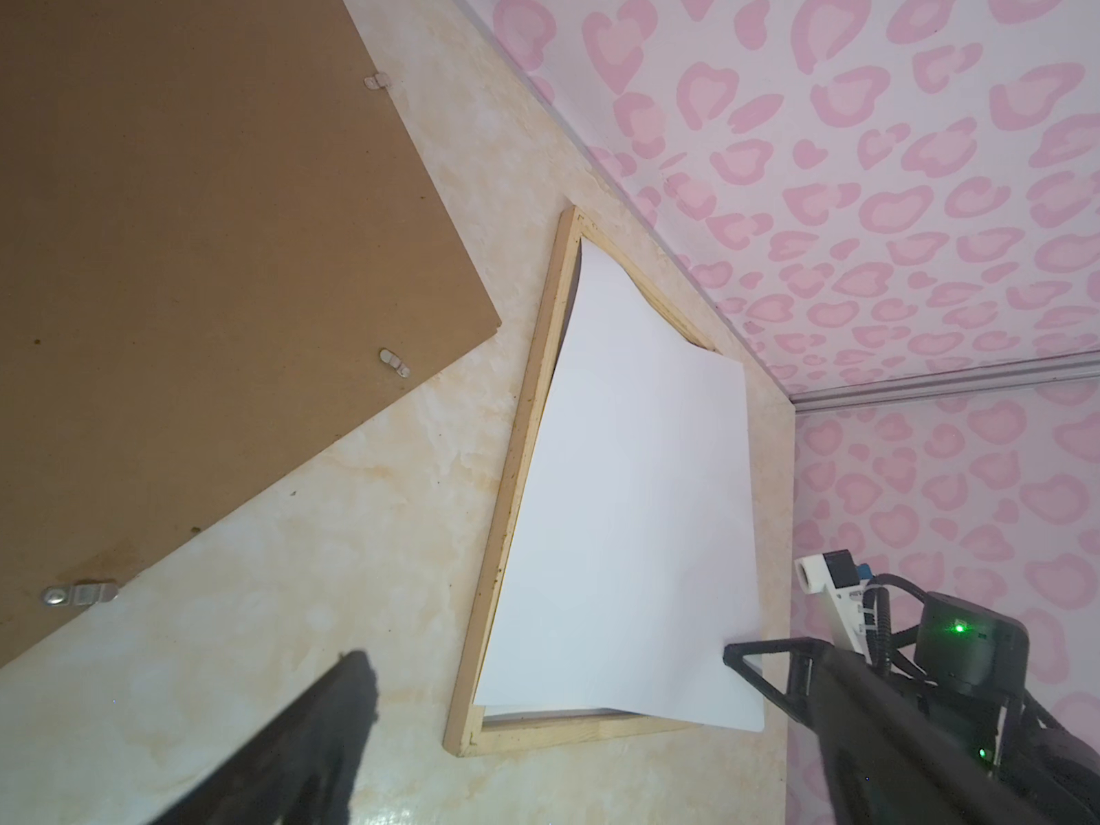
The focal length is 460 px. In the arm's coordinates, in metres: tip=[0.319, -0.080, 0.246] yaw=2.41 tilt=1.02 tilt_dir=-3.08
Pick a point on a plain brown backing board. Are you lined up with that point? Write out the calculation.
Plain brown backing board: pixel (202, 233)
Spot straight below the gripper: (249, 575)
Offset right in the picture ≈ -0.041 m
Offset up in the picture ≈ 0.166 m
Picture right, in the arm's axes = (cos(yaw), sin(yaw)) = (cos(2.41), sin(2.41)) = (-0.744, 0.668)
Picture up, in the arm's axes = (-sin(yaw), cos(yaw)) = (-0.668, -0.744)
Move = offset right × picture right + offset up × picture up = -0.041 × (-0.744, 0.668) + 0.166 × (-0.668, -0.744) = (-0.080, -0.151) m
Target = tip + move = (0.319, -0.080) + (-0.080, -0.151) = (0.239, -0.231) m
Distance to move = √((-0.080)² + (-0.151)²) = 0.171 m
Lined up (within 0.02 m)? 0.171 ≥ 0.02, so no
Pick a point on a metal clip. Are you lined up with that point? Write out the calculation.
Metal clip: pixel (78, 594)
Spot straight below the gripper: (249, 575)
Offset right in the picture ≈ -0.062 m
Offset up in the picture ≈ -0.001 m
Picture right, in the arm's axes = (cos(yaw), sin(yaw)) = (cos(2.41), sin(2.41)) = (-0.744, 0.668)
Picture up, in the arm's axes = (-sin(yaw), cos(yaw)) = (-0.668, -0.744)
Move = offset right × picture right + offset up × picture up = -0.062 × (-0.744, 0.668) + (-0.001) × (-0.668, -0.744) = (0.047, -0.041) m
Target = tip + move = (0.319, -0.080) + (0.047, -0.041) = (0.366, -0.121) m
Distance to move = √(0.047² + (-0.041)²) = 0.062 m
Lined up (within 0.02 m)? 0.062 ≥ 0.02, so no
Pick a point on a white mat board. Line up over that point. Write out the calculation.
White mat board: pixel (628, 597)
Spot straight below the gripper: (249, 575)
Offset right in the picture ≈ 0.330 m
Offset up in the picture ≈ -0.053 m
Picture right, in the arm's axes = (cos(yaw), sin(yaw)) = (cos(2.41), sin(2.41)) = (-0.744, 0.668)
Picture up, in the arm's axes = (-sin(yaw), cos(yaw)) = (-0.668, -0.744)
Move = offset right × picture right + offset up × picture up = 0.330 × (-0.744, 0.668) + (-0.053) × (-0.668, -0.744) = (-0.210, 0.260) m
Target = tip + move = (0.319, -0.080) + (-0.210, 0.260) = (0.109, 0.180) m
Distance to move = √((-0.210)² + 0.260²) = 0.334 m
Lined up before the move (within 0.02 m)? 0.334 ≥ 0.02, so no
